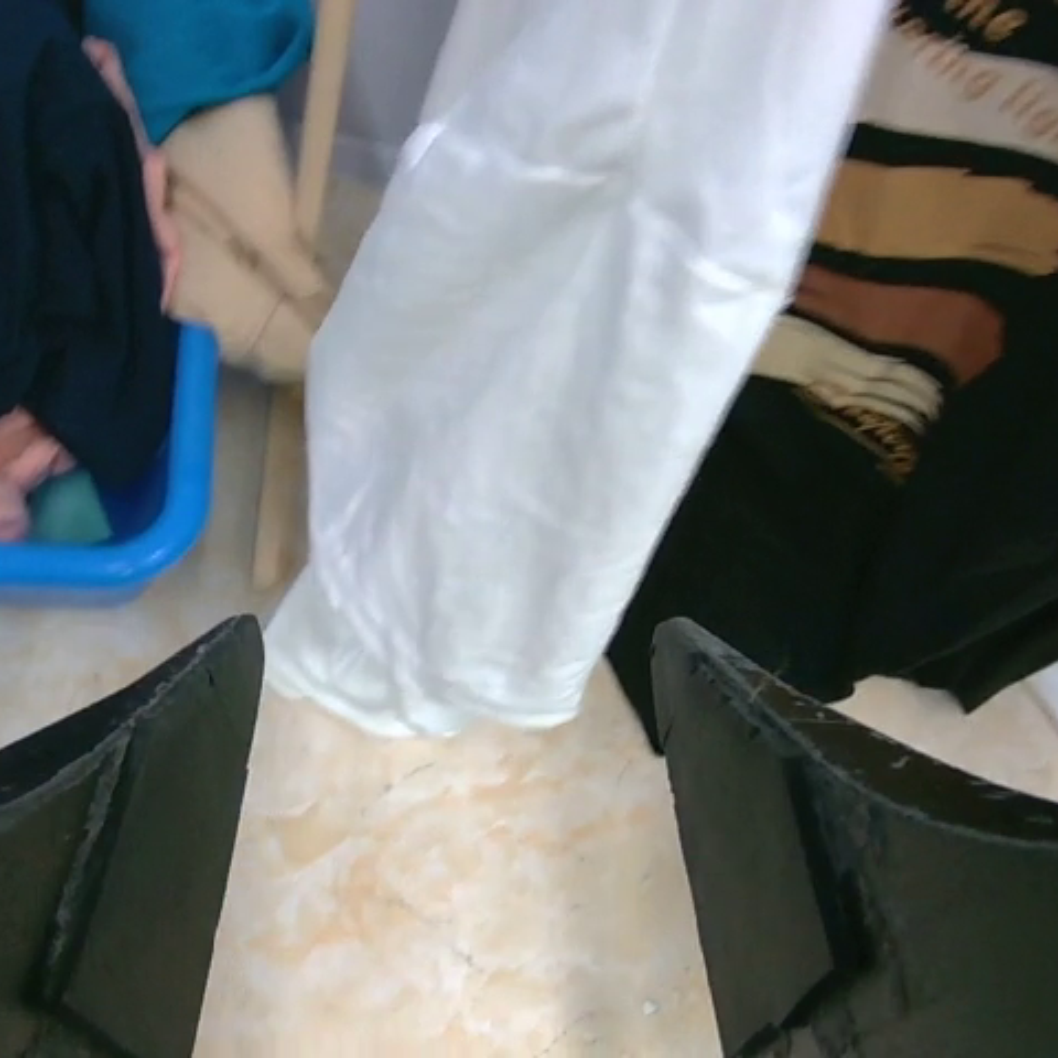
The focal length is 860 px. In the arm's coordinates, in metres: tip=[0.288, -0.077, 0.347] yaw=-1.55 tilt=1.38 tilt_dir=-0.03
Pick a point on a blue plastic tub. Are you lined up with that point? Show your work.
Blue plastic tub: at (157, 516)
Going straight down, the gripper lands at: (298, 879)
Gap right in the picture ≈ -0.082 m
Gap up in the picture ≈ 0.128 m
Picture right, in the arm's axes = (cos(yaw), sin(yaw)) = (cos(-1.55), sin(-1.55)) = (0.021, -1.000)
Picture up, in the arm's axes = (-sin(yaw), cos(yaw)) = (1.000, 0.021)
Move = gap right × picture right + gap up × picture up = -0.082 × (0.021, -1.000) + 0.128 × (1.000, 0.021) = (0.126, 0.085) m
New position = tip + move = (0.288, -0.077) + (0.126, 0.085) = (0.414, 0.008) m
Length of the move = √(0.126² + 0.085²) = 0.152 m
Lined up (within 0.02 m)? 0.152 ≥ 0.02, so no
